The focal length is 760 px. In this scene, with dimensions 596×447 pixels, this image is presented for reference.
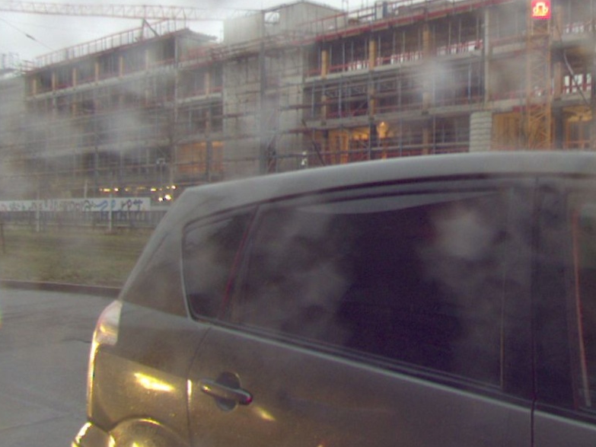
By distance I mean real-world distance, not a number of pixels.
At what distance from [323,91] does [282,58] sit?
20.3ft

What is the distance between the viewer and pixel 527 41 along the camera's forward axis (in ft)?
149

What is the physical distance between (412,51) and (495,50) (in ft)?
50.0

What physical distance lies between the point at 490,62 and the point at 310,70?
19086mm

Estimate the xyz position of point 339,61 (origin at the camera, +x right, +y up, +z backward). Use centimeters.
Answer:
(393, 1440, -6886)

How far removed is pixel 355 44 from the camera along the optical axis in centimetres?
6358

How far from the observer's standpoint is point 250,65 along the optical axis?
70767mm

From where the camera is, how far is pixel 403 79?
5898 centimetres

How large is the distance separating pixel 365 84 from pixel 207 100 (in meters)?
20.1

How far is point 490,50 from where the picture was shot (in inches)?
2053

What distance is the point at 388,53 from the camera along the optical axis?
212 feet

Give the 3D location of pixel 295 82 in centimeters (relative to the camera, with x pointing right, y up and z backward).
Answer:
(1, 1200, -6612)

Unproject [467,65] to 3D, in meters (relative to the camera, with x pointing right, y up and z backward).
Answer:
(12.24, 10.98, -53.20)

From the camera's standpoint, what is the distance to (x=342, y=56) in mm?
68633

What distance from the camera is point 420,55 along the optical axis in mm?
56370

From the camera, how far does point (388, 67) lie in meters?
58.5

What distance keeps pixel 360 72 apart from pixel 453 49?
9024mm
